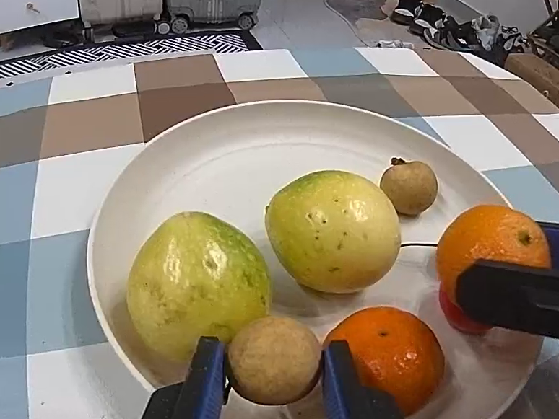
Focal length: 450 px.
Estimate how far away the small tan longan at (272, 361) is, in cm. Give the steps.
Real size ≈ 2.6 cm
Endpoints: (268, 406), (278, 315)
Size in the image = √((278 - 268)² + (406 - 315)²) = 92 px
Distance = focal length · real size / size in the image = 450 · 2.6 / 92 = 12.7 cm
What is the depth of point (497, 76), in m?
0.44
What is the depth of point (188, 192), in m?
0.23
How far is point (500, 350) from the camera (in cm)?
17.6
